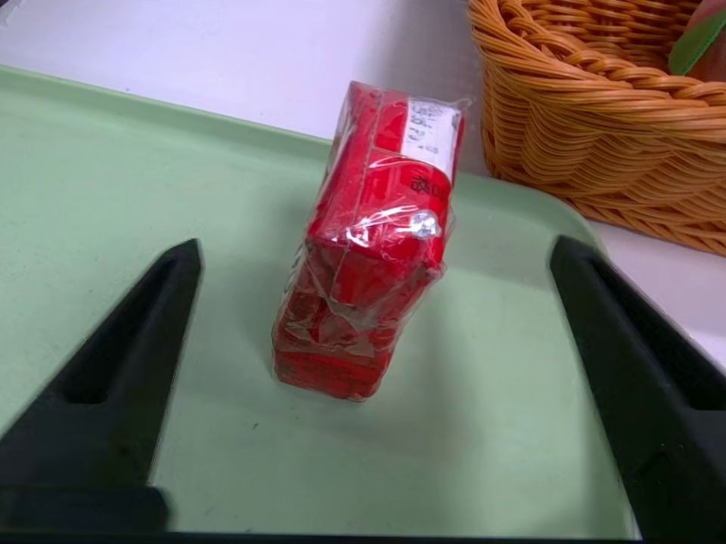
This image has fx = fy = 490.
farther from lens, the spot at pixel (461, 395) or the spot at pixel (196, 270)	The spot at pixel (461, 395).
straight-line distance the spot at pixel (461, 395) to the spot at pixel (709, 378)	0.093 m.
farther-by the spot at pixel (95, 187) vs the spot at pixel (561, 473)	0.031 m.
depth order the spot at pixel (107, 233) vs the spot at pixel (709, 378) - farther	The spot at pixel (107, 233).
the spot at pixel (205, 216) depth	0.193 m.
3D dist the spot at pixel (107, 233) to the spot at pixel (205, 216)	0.037 m.
